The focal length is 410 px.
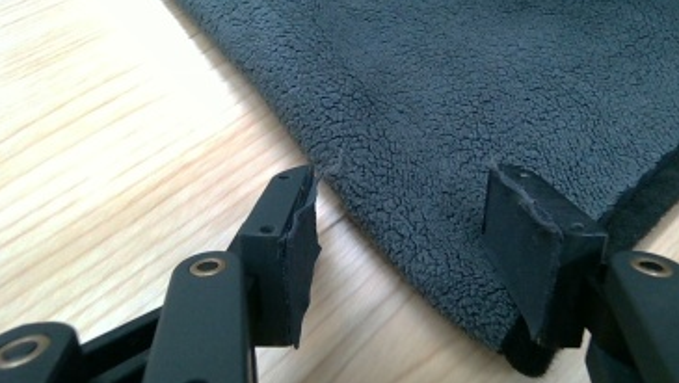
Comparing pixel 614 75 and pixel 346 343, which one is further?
pixel 614 75

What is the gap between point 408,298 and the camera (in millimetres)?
101

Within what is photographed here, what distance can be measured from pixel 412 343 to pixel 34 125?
0.139 meters

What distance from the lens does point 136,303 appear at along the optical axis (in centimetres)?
11.0

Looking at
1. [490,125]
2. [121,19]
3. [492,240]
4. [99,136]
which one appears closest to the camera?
[492,240]

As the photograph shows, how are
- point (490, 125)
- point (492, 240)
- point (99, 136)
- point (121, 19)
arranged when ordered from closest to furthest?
point (492, 240)
point (490, 125)
point (99, 136)
point (121, 19)

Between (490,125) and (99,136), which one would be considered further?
(99,136)

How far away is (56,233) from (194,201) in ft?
0.131

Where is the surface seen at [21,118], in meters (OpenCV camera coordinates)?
(-0.107, -0.025, 0.141)

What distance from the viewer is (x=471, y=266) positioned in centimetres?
9.2

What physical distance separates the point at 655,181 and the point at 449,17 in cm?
8.5

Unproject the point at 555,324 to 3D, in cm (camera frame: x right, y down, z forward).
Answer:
(3.9, 2.4, 7.1)

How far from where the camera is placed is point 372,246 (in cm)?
10.4

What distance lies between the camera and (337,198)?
105 millimetres

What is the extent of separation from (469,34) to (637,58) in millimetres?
55

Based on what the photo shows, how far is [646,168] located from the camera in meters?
0.101

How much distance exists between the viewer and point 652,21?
13.7cm

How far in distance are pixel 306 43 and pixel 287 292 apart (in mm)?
89

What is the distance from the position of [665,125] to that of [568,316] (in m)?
0.076

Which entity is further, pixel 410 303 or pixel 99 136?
pixel 99 136

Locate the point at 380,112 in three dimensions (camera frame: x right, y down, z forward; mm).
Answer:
(12, -23, 116)

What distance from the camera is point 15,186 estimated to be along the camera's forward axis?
0.422ft

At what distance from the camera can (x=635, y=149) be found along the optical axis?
4.09 inches
